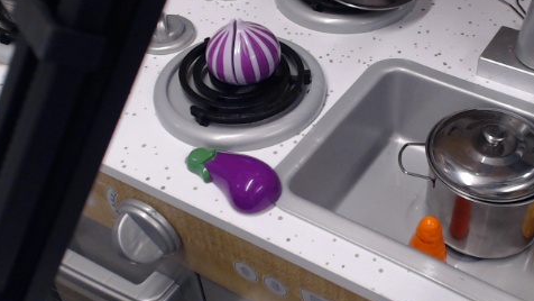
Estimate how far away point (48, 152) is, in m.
0.15
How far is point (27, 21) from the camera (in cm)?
15.3
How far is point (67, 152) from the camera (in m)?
0.16
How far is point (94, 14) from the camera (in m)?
0.14
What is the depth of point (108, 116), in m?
0.16
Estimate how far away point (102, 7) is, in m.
0.14
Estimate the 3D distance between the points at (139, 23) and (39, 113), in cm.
2.9
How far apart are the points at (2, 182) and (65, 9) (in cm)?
4.4
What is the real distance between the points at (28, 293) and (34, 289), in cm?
0.2
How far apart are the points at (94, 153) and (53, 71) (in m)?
0.03
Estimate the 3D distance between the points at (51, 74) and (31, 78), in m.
0.008
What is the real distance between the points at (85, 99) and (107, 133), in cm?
1.2
